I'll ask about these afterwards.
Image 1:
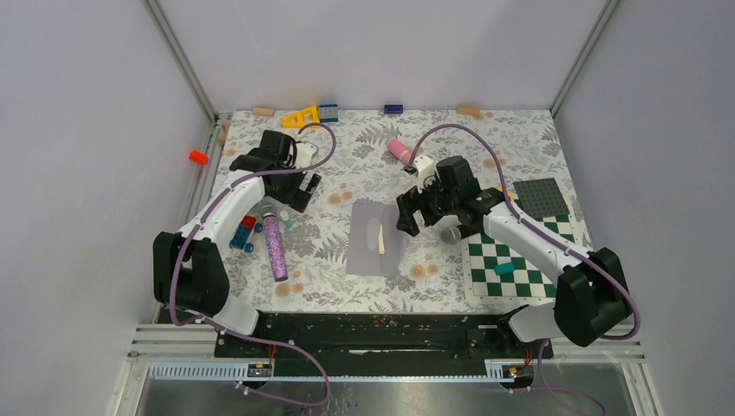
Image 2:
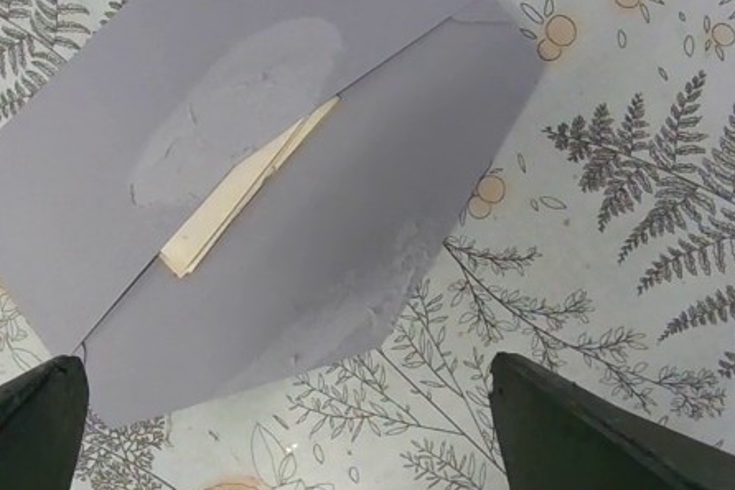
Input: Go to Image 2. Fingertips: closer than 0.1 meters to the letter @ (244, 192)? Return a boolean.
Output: false
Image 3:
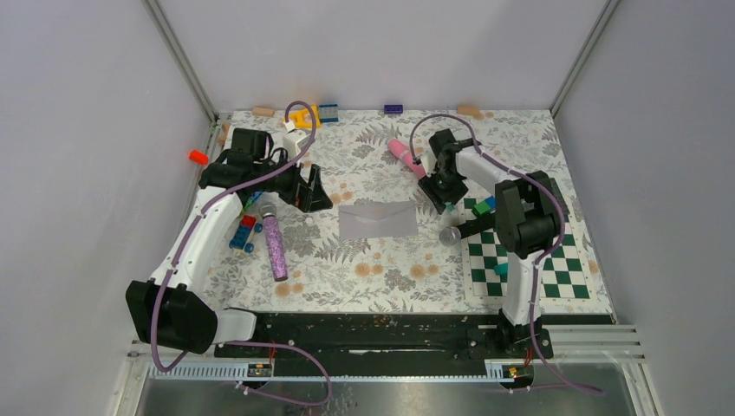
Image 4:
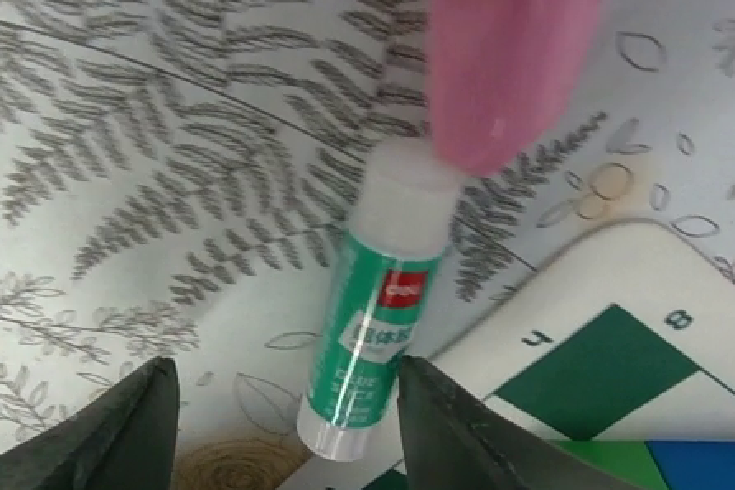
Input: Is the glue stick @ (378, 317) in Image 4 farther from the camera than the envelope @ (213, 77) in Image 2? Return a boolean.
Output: false
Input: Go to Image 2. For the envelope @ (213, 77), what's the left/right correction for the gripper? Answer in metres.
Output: left: 0.029
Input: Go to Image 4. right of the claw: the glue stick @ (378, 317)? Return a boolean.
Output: true
